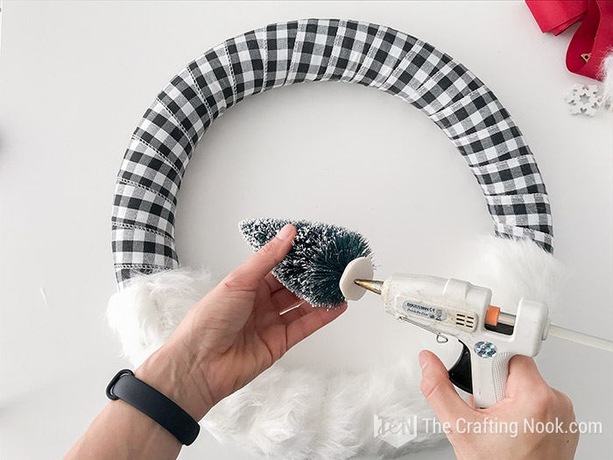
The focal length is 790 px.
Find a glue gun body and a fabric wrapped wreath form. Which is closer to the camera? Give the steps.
Glue gun body: at (468, 328), depth ≈ 51.5 cm
Fabric wrapped wreath form: at (178, 289), depth ≈ 64.9 cm
Depths: 51.5 < 64.9
Closer: glue gun body
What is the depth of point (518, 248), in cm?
65.5
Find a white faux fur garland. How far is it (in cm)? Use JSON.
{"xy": [318, 394], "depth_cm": 65.3}
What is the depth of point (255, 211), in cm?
70.4
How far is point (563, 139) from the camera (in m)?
0.721
